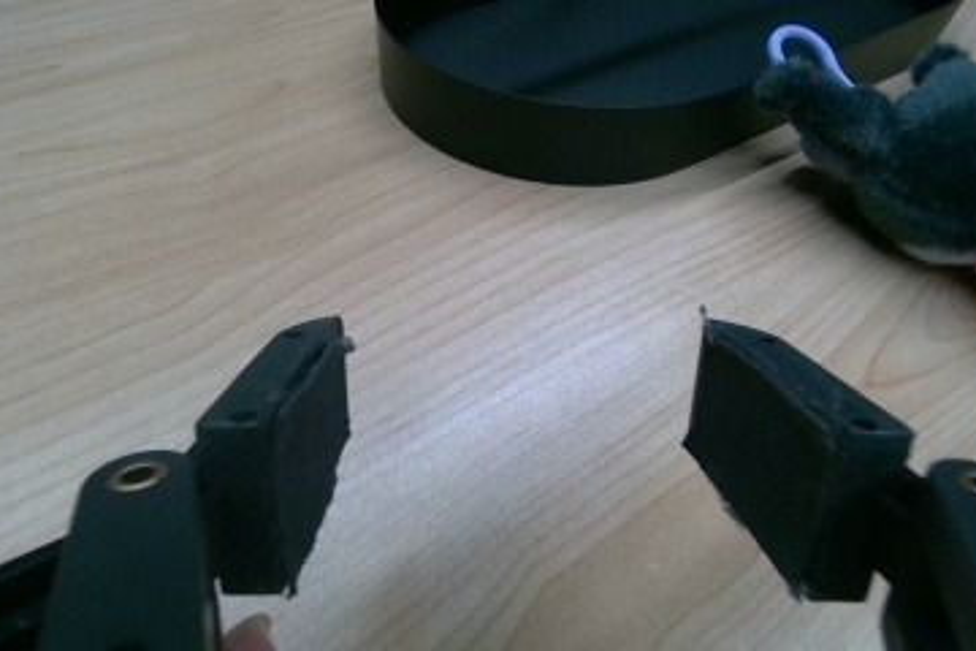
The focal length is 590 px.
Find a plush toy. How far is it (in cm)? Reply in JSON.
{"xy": [931, 153], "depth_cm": 16.6}
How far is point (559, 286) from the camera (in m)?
0.178
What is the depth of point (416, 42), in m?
0.256
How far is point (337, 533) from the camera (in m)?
0.130
